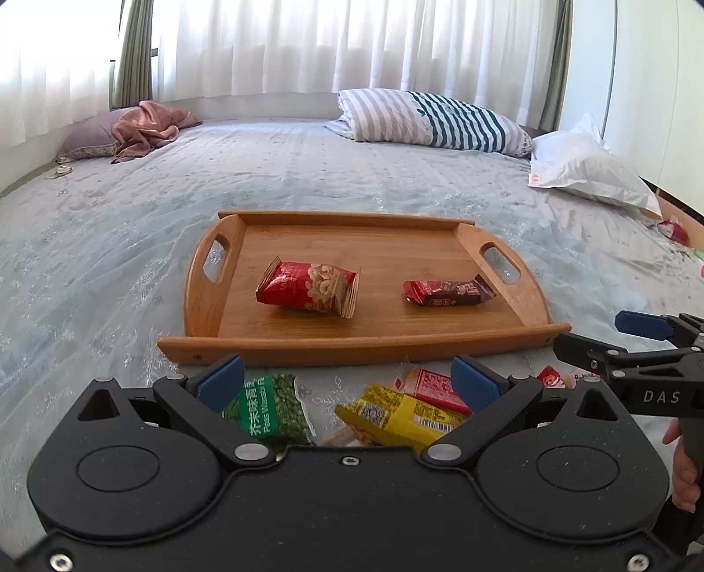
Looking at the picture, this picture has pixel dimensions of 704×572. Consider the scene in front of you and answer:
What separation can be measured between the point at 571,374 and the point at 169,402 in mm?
293

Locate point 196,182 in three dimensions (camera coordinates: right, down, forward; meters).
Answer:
(-0.320, -0.196, 0.604)

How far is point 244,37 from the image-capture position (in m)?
1.230

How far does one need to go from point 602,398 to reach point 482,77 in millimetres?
1873

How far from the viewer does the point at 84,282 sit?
27.6 cm

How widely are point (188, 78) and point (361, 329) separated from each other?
168.9 centimetres

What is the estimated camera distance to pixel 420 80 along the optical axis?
4.753 ft

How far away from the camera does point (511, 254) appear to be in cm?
37.4

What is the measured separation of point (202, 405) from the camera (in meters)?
0.076

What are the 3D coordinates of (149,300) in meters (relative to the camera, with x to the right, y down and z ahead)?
(-0.199, 0.022, 0.281)

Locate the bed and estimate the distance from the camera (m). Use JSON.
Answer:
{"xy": [110, 246], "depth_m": 0.339}

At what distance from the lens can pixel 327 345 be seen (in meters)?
0.239

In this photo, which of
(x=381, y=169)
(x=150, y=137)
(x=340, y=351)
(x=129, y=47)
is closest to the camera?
(x=340, y=351)

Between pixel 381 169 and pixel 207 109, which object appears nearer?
pixel 381 169

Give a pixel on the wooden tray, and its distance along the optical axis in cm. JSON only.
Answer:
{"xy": [369, 347], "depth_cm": 24.3}

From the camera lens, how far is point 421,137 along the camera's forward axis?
1.156 metres

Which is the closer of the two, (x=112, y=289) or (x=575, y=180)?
(x=112, y=289)

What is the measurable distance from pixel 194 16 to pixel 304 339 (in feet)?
5.773

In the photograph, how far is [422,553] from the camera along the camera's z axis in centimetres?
3.5
